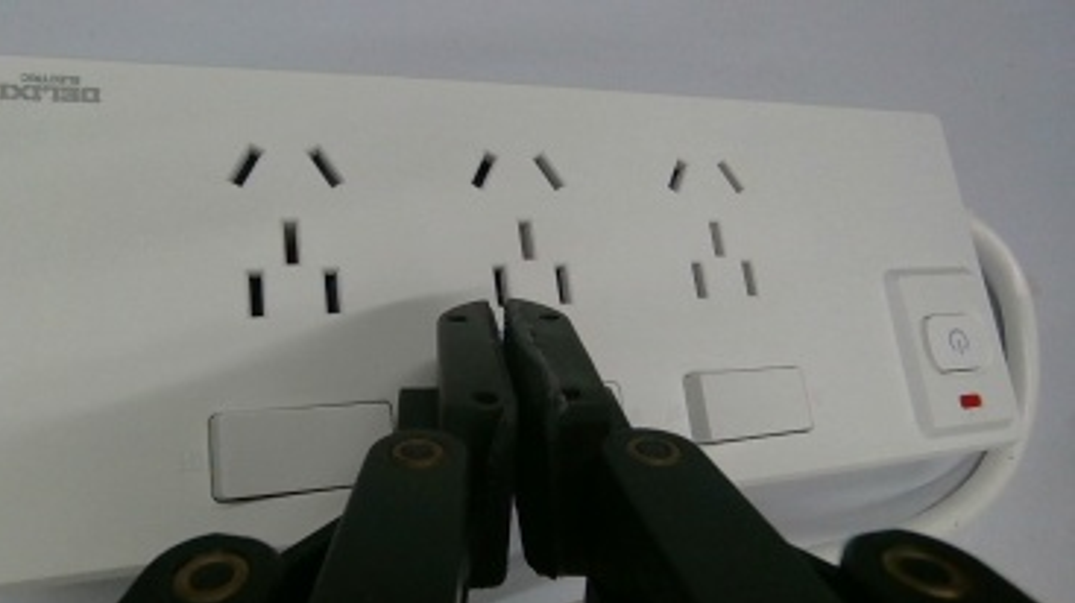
Suppose the image is rotated so its right edge becomes the top edge. Would the switch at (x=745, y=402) be below or above the white power strip?
Answer:
above
If the gripper drifted off the switch and ended up over the white power strip, which way did it drift, left or right?
Answer:
left
